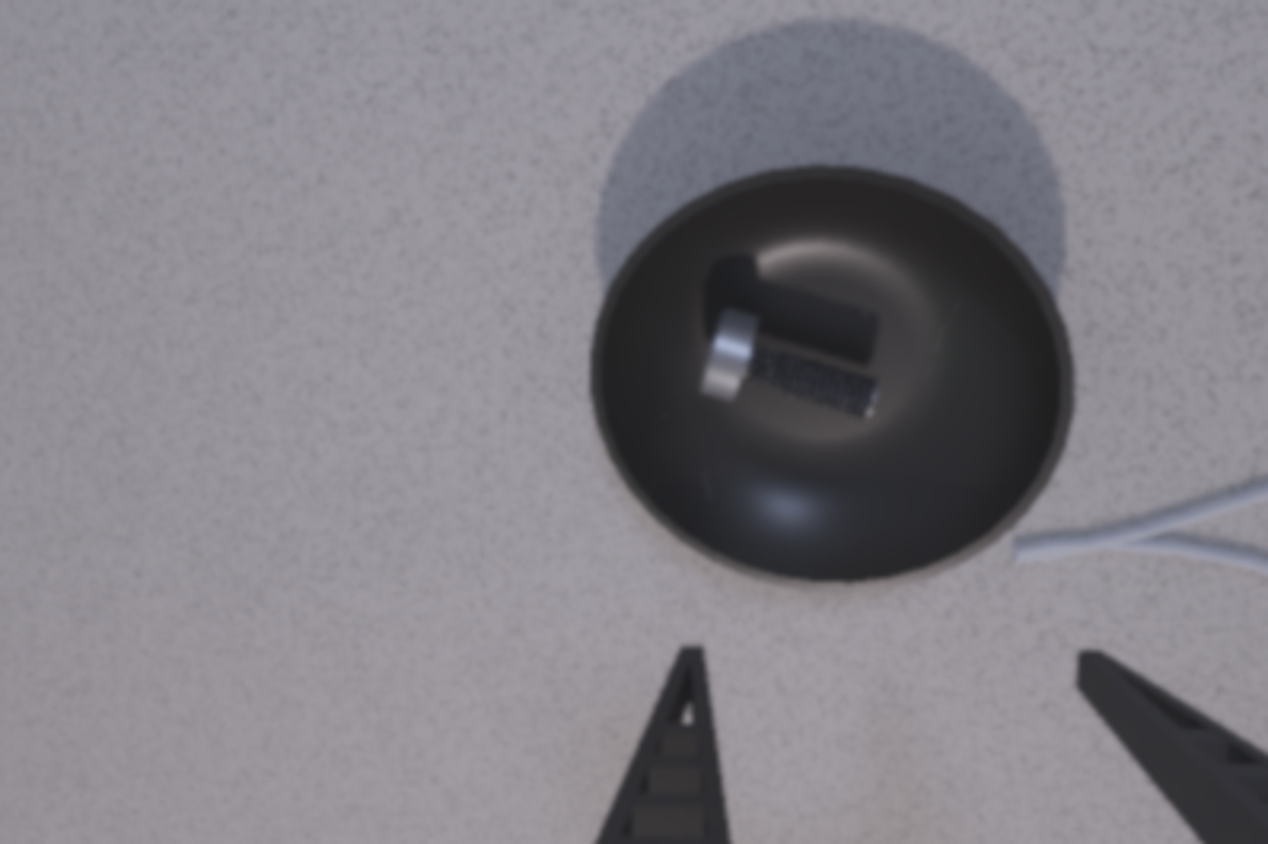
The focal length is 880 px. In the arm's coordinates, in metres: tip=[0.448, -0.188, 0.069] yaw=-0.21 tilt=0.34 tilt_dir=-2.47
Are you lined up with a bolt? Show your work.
Bolt: pixel (798, 374)
Going straight down, the gripper lands at: (878, 369)
Offset right in the picture ≈ -0.020 m
Offset up in the picture ≈ 0.004 m
Picture right, in the arm's axes = (cos(yaw), sin(yaw)) = (cos(-0.21), sin(-0.21)) = (0.978, -0.208)
Picture up, in the arm's axes = (-sin(yaw), cos(yaw)) = (0.208, 0.978)
Move = offset right * picture right + offset up * picture up = -0.020 * (0.978, -0.208) + 0.004 * (0.208, 0.978) = (-0.019, 0.008) m
Target = tip + move = (0.448, -0.188) + (-0.019, 0.008) = (0.429, -0.180) m
Distance to move = sqrt((-0.019)^2 + 0.008^2) = 0.021 m
Lined up (within 0.02 m)? 0.021 >= 0.02, so no
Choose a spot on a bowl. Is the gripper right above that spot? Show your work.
Bowl: pixel (861, 310)
Going straight down, the gripper lands at: (878, 369)
Offset right in the picture ≈ -0.005 m
Offset up in the picture ≈ 0.016 m
Picture right, in the arm's axes = (cos(yaw), sin(yaw)) = (cos(-0.21), sin(-0.21)) = (0.978, -0.208)
Picture up, in the arm's axes = (-sin(yaw), cos(yaw)) = (0.208, 0.978)
Move = offset right * picture right + offset up * picture up = -0.005 * (0.978, -0.208) + 0.016 * (0.208, 0.978) = (-0.002, 0.017) m
Target = tip + move = (0.448, -0.188) + (-0.002, 0.017) = (0.446, -0.171) m
Distance to move = sqrt((-0.002)^2 + 0.017^2) = 0.017 m
Lined up (within 0.02 m)? 0.017 < 0.02, so yes
